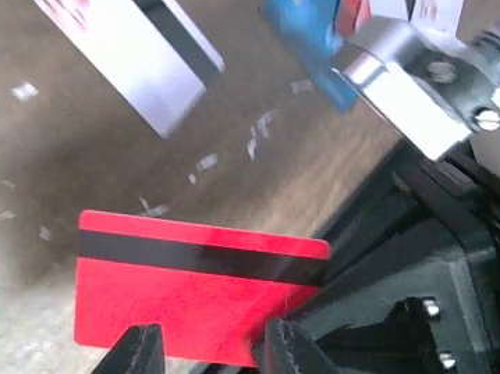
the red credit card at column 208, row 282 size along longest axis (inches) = 3.0
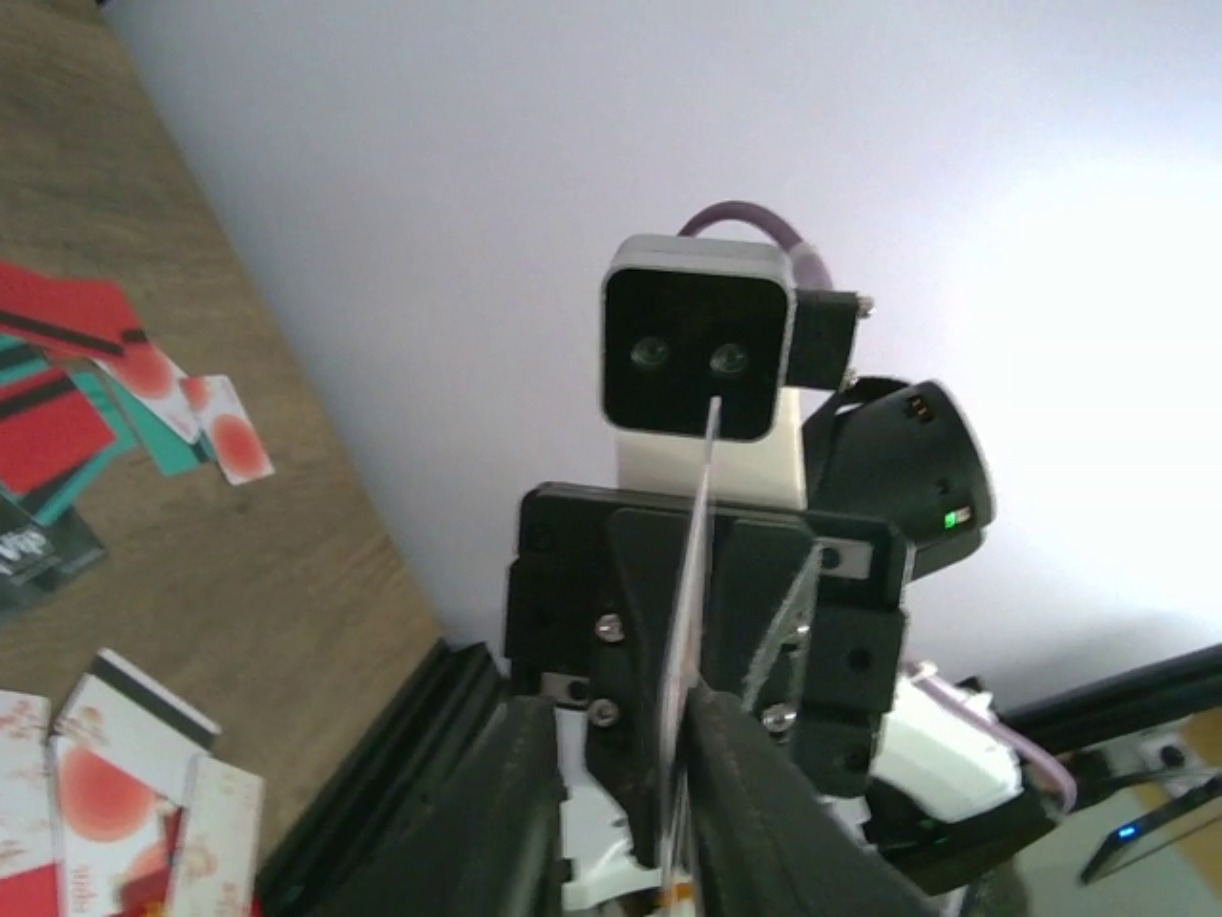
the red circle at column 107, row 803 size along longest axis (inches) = 1.9
